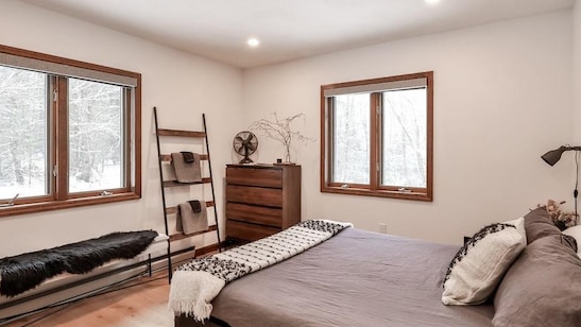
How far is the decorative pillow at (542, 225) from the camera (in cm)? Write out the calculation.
Opposite edges: (526, 242), (560, 231)
True size ≈ 20.2 cm
Apparent size = √((560 - 526)² + (242 - 231)²) = 36 px
Focal length ≈ 330 px
Depth = focal length × true size / apparent size = 330 × 20.2 / 36 = 185.2 cm
